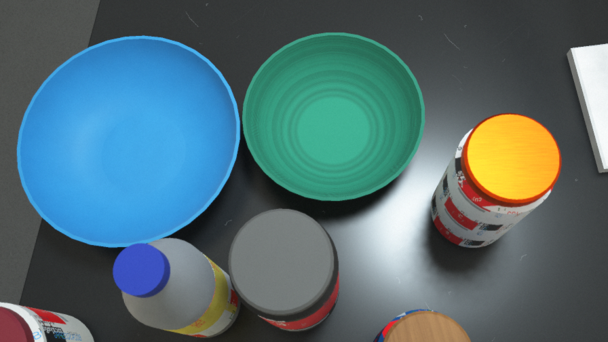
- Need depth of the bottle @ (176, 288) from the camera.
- It's 374 mm away.
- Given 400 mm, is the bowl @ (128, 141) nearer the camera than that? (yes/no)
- no
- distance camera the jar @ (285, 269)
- Roughly 383 mm from the viewpoint.
